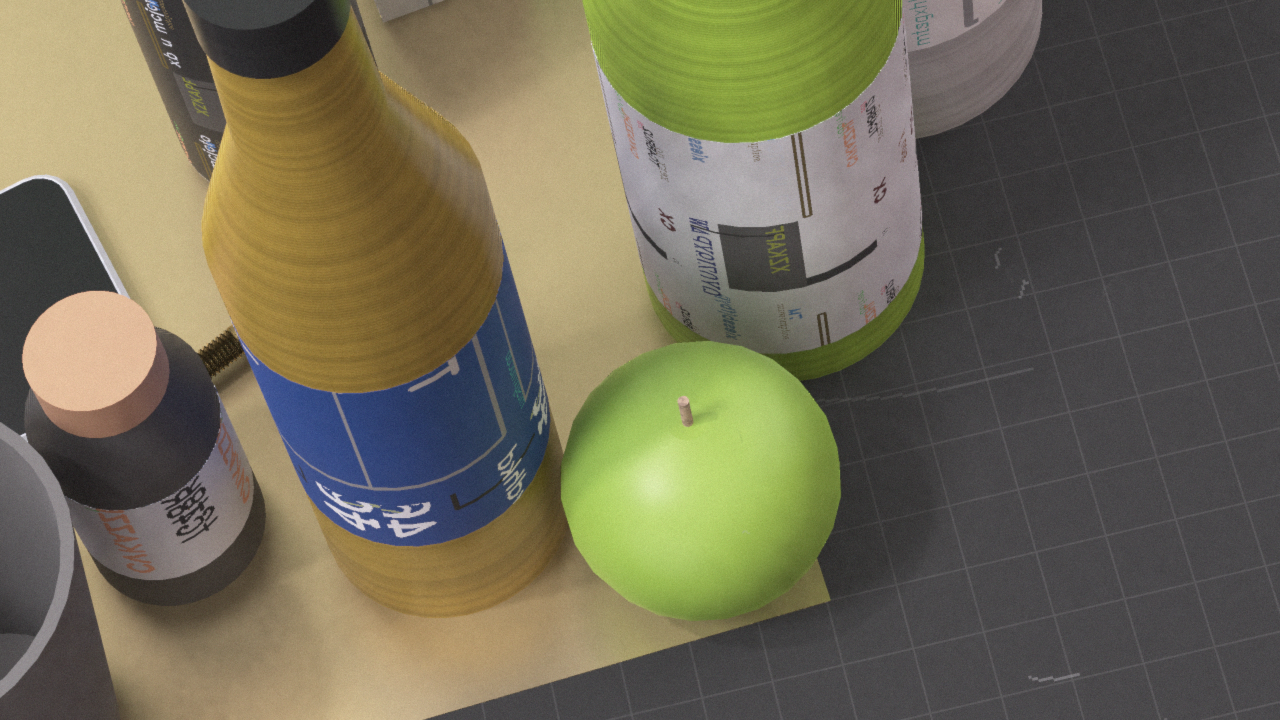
Input: In this picture, how far from the camera is the bottle located at (377, 312)?
(A) 0.763 m
(B) 4.416 m
(C) 2.460 m
(D) 1.370 m
Output: A
Input: Quick check: how far is the point at (370, 519) from the bottle located at (377, 312)?
(A) 0.061 m
(B) 0.141 m
(C) 0.215 m
(D) 0.092 m
Output: D
Input: The point at (1154, 437) is how far from the camera?
(A) 1.493 m
(B) 0.531 m
(C) 0.890 m
(D) 0.317 m
Output: C
Input: What's the camera depth reading for the point at (391, 608)?
(A) 0.554 m
(B) 0.890 m
(C) 0.345 m
(D) 1.430 m
Output: B
Input: the camera and the point at (370, 519) less than 1 m apart?
(A) No
(B) Yes
Output: B
Input: How far is the point at (1154, 437) away from the point at (100, 154)?
(A) 0.174 m
(B) 0.276 m
Output: B
